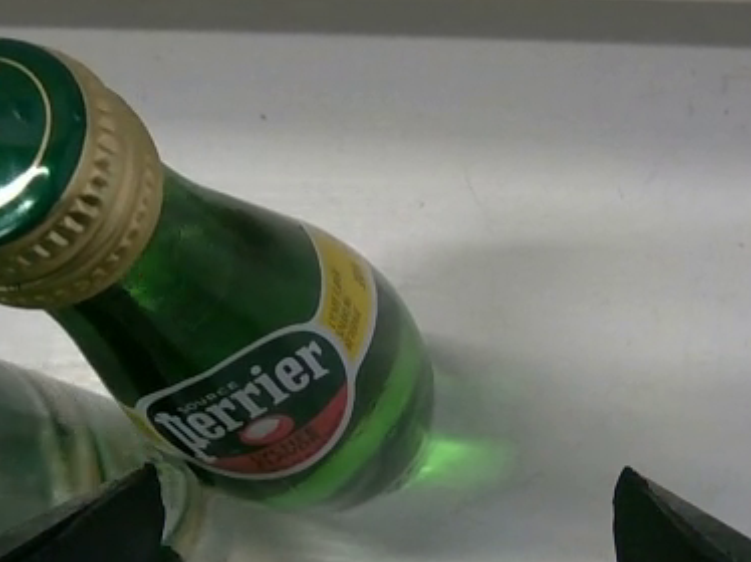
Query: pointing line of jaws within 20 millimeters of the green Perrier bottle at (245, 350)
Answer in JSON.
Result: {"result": false}
